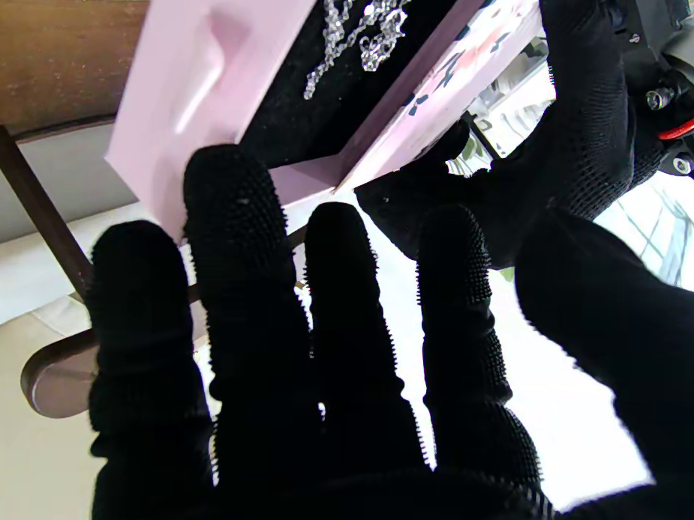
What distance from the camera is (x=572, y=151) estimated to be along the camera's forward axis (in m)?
0.172

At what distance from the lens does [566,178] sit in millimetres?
180

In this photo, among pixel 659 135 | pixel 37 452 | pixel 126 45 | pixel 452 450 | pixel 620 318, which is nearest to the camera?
pixel 620 318

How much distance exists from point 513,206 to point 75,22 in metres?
0.254

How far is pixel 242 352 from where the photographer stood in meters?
0.073

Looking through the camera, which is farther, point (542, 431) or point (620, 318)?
point (542, 431)

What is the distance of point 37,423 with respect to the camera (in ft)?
1.126

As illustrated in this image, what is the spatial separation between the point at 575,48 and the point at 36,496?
45.3cm

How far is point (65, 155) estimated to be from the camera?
339mm

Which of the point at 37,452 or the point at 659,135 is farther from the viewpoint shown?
the point at 37,452

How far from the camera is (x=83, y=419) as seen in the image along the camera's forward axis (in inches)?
14.05

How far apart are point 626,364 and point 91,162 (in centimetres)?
42.2

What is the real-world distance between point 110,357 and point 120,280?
0.051ft

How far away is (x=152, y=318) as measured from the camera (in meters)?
0.080

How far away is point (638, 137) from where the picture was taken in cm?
19.7

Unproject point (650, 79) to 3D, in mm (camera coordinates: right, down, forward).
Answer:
(145, -86, 192)

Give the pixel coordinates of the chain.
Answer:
[361, 27]

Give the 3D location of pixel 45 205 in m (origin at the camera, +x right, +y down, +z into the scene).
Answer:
(-0.187, -0.034, 0.254)
